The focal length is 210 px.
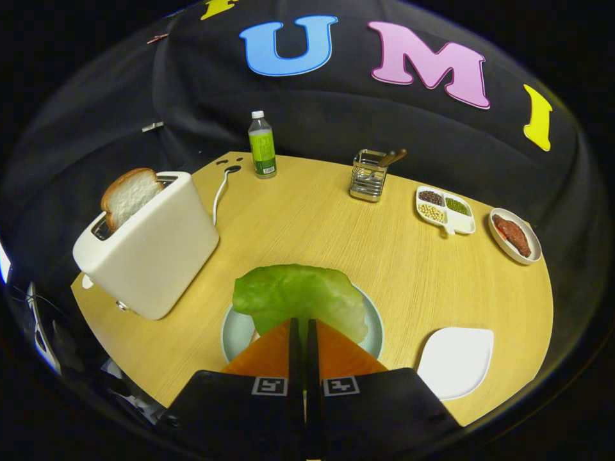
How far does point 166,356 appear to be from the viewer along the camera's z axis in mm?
196

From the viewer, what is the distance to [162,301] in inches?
9.22

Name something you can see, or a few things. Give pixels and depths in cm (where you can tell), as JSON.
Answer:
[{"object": "green bottle", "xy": [262, 152], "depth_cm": 51.1}, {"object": "light round plate", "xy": [236, 330], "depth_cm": 22.6}, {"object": "white toaster", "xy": [150, 246], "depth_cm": 20.6}, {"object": "wire cutlery holder", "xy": [369, 174]}, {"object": "round wooden table", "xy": [339, 224], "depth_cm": 41.2}, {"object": "pale green lettuce leaf", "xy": [300, 296], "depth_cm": 14.9}]

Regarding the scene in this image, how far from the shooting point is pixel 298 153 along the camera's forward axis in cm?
69.2

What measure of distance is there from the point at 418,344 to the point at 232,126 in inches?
36.12

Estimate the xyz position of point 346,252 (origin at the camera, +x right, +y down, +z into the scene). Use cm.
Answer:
(6.8, 4.3, 35.4)

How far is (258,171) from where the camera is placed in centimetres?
55.9

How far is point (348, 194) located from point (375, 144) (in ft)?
0.801

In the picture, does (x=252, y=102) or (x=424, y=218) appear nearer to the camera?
(x=424, y=218)

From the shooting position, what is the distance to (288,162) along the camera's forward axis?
26.36 inches

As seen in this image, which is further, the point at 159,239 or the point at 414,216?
the point at 414,216

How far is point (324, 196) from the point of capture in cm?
49.2

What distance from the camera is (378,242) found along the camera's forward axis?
36.9cm

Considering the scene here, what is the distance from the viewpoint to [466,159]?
473mm

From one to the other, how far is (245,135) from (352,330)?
0.816 metres

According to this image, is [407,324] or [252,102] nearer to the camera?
[407,324]

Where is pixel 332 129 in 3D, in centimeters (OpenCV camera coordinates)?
(7.7, -36.5, 58.8)

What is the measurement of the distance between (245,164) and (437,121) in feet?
2.127
